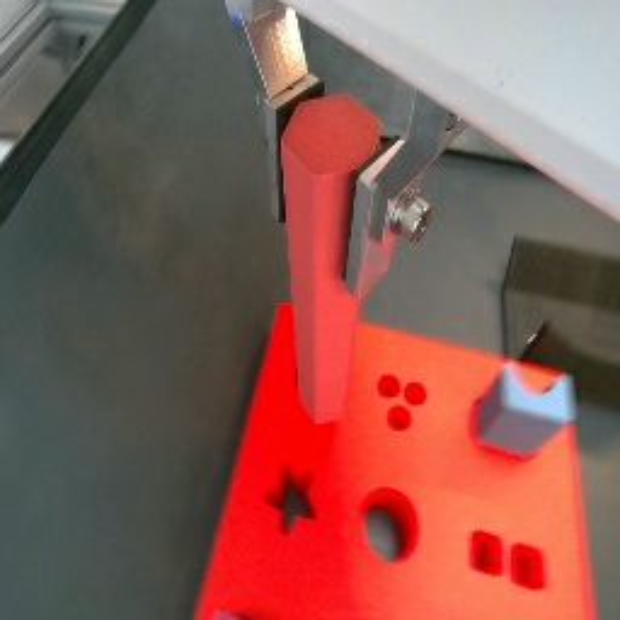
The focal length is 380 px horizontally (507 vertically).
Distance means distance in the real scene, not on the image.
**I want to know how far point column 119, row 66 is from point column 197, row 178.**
About 81 millimeters.

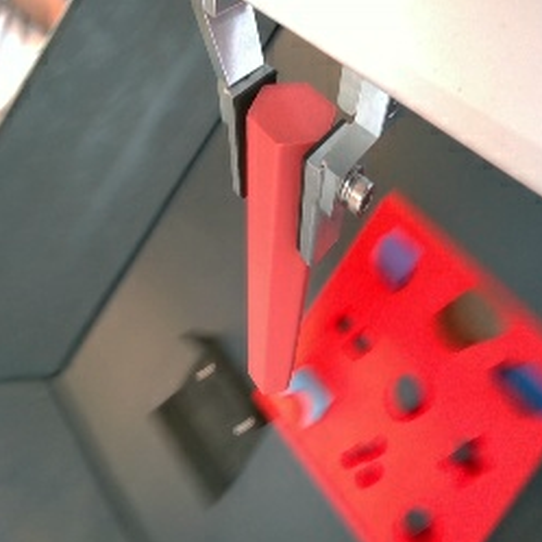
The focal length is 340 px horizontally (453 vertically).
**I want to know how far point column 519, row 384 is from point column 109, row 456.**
About 507 millimeters.

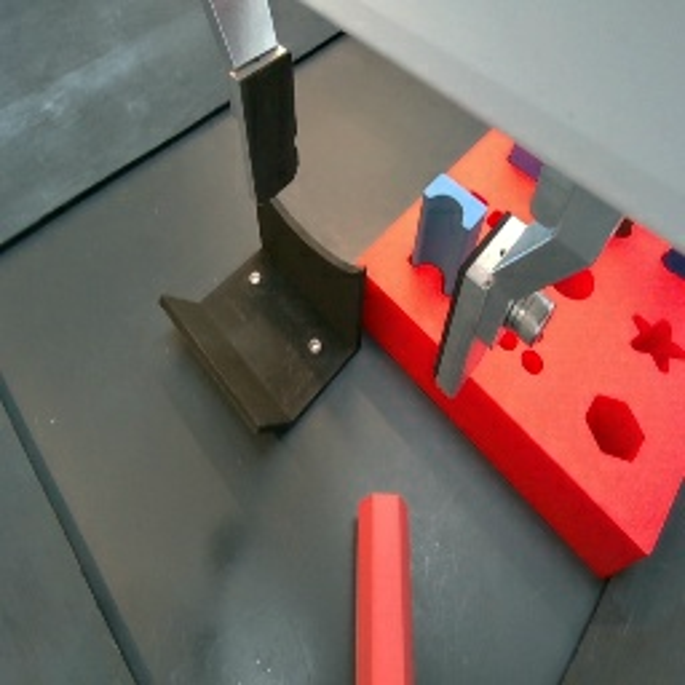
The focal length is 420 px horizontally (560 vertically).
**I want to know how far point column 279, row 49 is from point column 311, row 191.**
About 283 millimeters.

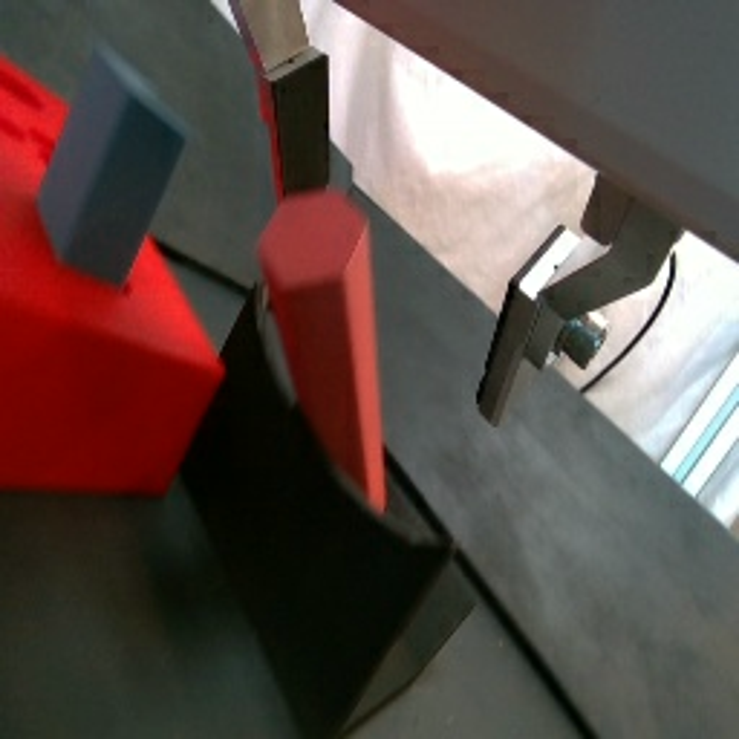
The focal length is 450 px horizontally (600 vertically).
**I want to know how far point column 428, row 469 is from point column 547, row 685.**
About 149 millimeters.

